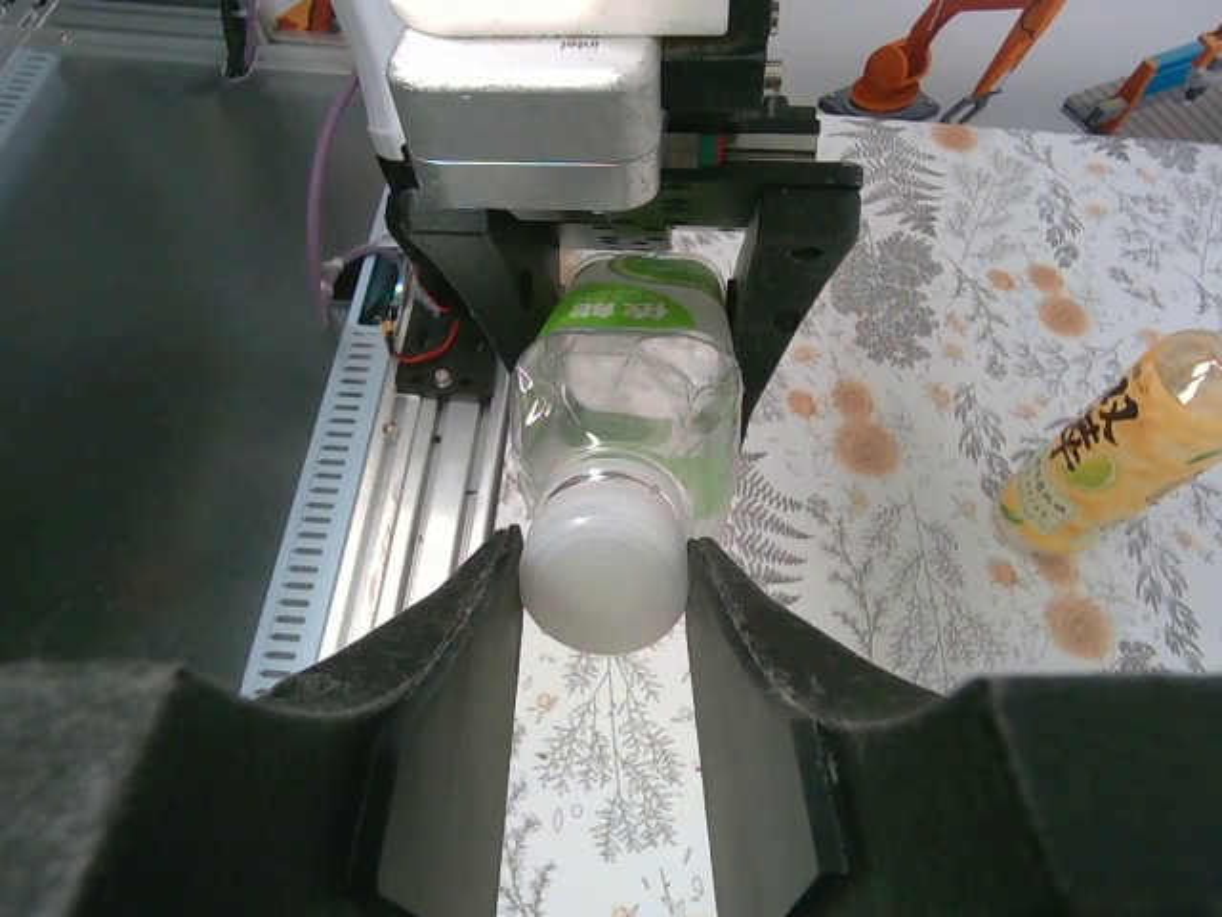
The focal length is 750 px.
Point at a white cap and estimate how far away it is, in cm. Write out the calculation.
Location: (604, 558)
Opposite edges: (603, 478), (603, 652)
Apparent span = 652 - 478 = 174 px
Physical span ≈ 3.3 cm
Depth = focal length * physical span / apparent span = 750 * 3.3 / 174 = 14.2 cm
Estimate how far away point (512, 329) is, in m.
0.22
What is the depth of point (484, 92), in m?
0.13
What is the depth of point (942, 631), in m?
0.47
